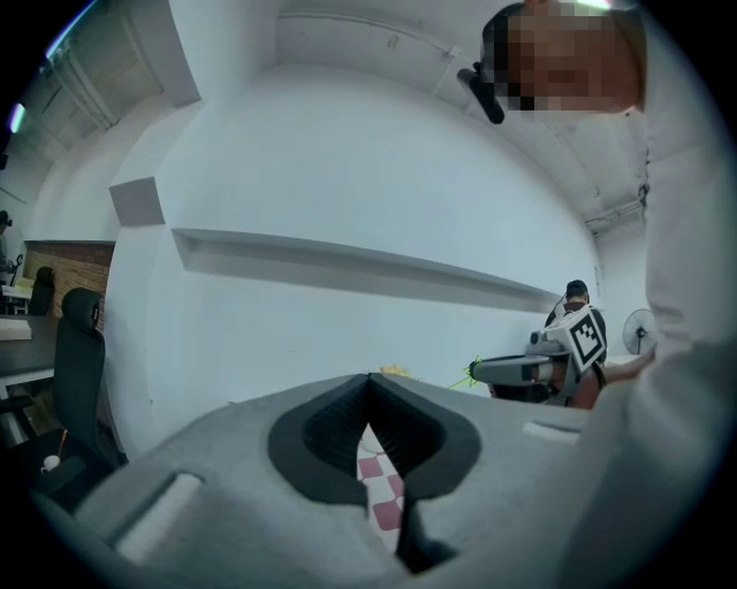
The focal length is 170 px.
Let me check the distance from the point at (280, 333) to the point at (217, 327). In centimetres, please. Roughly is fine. ~30 centimetres
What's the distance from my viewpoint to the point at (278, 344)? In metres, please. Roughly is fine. ~0.68 metres
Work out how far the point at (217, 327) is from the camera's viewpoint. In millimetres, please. ~616 millimetres
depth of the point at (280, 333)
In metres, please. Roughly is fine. ~0.69 metres
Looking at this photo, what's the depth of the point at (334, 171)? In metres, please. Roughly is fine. ~0.65 metres
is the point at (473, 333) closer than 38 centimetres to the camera no
